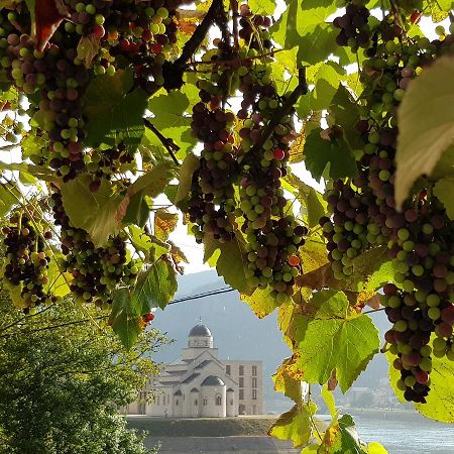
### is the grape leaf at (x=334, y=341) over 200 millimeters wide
no

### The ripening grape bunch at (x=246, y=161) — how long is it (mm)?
roughly 332 millimeters

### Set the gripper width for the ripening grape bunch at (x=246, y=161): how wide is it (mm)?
roughly 105 millimeters

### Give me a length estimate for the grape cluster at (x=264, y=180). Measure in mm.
roughly 327 millimeters

